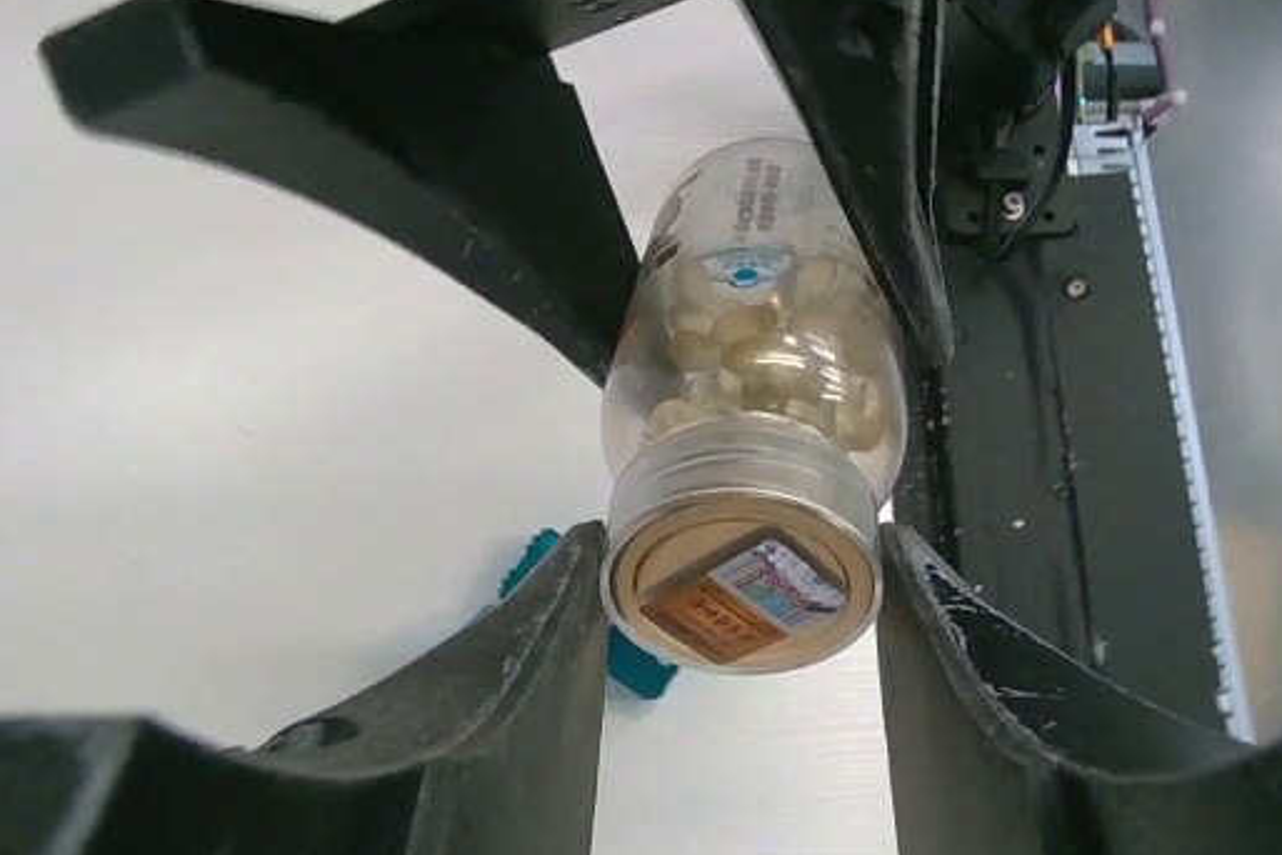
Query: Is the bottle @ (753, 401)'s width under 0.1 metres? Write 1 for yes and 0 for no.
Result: 1
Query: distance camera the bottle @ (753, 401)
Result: Somewhere near 14.3 centimetres.
